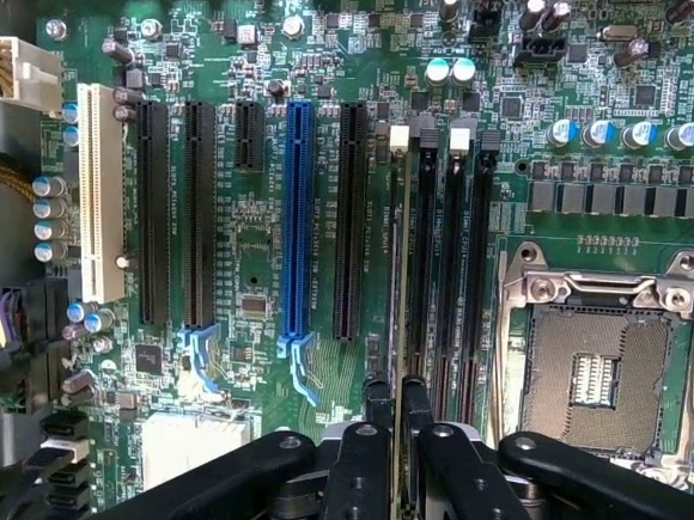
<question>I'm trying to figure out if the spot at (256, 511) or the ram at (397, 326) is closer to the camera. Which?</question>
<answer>The spot at (256, 511).</answer>
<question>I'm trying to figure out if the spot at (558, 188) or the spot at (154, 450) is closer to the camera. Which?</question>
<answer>The spot at (558, 188).</answer>
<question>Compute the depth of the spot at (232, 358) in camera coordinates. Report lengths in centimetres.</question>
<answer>19.9 cm.</answer>
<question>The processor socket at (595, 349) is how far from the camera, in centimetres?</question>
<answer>17.4 cm.</answer>
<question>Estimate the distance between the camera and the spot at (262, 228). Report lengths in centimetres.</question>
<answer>19.1 cm.</answer>
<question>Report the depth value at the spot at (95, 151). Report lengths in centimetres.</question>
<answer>18.2 cm.</answer>
